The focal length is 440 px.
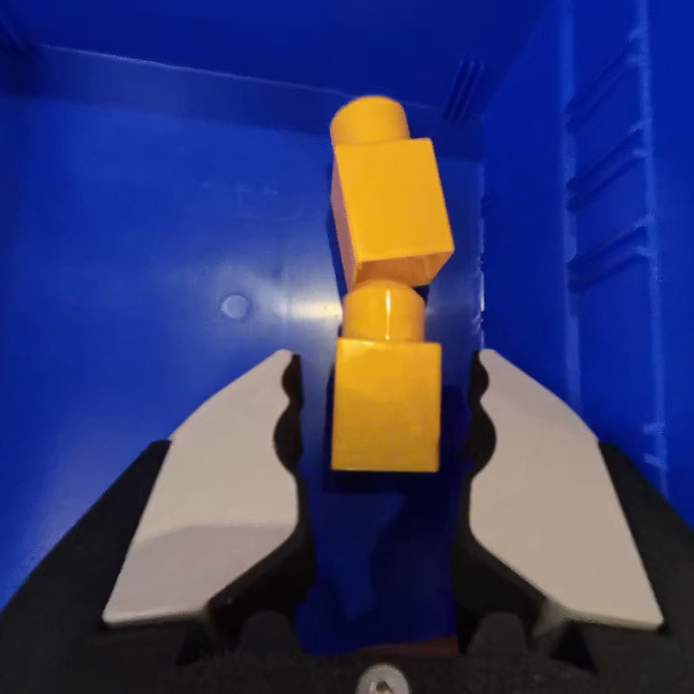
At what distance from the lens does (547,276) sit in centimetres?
13.1

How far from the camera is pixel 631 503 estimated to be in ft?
0.231

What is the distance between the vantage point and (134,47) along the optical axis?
17.2cm

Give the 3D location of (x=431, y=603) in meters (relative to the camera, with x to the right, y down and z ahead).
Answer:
(0.031, 0.092, 0.147)

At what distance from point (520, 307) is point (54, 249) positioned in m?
0.157

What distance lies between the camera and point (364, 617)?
5.70 inches

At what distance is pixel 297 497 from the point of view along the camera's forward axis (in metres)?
0.077

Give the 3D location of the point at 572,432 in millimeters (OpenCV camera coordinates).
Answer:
(48, 19, 88)

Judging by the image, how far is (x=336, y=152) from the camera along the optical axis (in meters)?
0.143

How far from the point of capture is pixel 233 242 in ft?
0.550

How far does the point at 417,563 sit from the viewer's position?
150 millimetres

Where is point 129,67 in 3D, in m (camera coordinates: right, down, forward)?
(-0.075, -0.097, 0.176)

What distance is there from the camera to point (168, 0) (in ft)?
0.509

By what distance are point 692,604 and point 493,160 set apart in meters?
0.161

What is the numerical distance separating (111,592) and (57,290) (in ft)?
0.411
